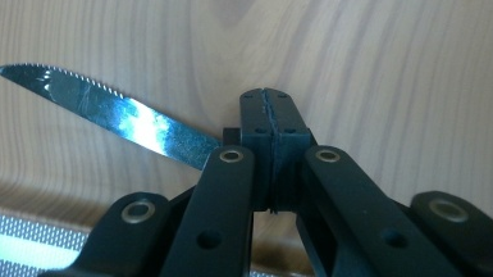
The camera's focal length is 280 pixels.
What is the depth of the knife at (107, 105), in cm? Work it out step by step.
Real size ≈ 1.5 cm
Endpoints: (98, 125), (115, 90)
Apparent size = √((115 − 98)² + (125 − 90)²) = 39 px
Distance from the camera = focal length × real size ÷ apparent size = 280 × 1.5 ÷ 39 = 10.8 cm
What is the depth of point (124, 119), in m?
0.109
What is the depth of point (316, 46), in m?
0.106
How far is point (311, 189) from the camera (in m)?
0.070
